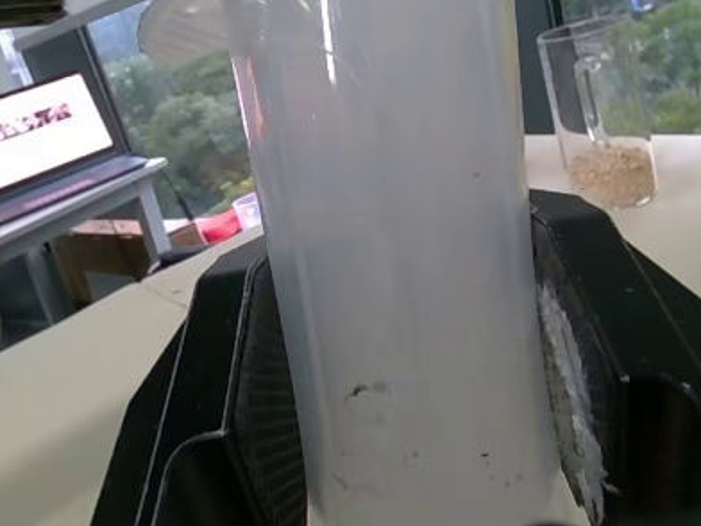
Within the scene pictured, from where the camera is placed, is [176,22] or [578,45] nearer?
[176,22]

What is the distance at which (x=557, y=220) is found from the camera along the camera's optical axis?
0.08 m

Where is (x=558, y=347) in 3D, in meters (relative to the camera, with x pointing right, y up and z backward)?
(0.023, -0.009, -0.078)

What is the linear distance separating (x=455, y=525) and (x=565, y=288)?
3.2 cm

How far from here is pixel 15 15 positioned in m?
0.13

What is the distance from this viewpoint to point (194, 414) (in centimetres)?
6.4

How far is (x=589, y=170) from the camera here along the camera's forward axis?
44.6 centimetres

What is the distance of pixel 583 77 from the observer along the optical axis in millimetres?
415

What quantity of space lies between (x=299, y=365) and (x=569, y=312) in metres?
0.03

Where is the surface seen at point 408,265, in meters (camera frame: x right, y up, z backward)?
(0.006, 0.000, -0.076)

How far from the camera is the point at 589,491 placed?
71 millimetres

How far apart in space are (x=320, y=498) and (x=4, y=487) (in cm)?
31.0

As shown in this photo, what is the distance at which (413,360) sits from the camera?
0.08m

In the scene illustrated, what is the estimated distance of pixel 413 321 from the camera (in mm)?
77

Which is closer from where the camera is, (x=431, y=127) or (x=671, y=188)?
(x=431, y=127)

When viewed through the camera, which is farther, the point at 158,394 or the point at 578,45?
the point at 578,45

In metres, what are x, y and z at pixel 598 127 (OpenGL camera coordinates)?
(0.150, 0.082, -0.428)

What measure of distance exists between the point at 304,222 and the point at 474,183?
1.9cm

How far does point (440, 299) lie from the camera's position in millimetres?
77

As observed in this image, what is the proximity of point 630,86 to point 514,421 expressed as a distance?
38.0 centimetres

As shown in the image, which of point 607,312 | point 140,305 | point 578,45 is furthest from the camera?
point 140,305

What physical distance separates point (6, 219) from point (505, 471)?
1071 mm

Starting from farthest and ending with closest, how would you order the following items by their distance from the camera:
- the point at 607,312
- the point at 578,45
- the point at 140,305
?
the point at 140,305 → the point at 578,45 → the point at 607,312
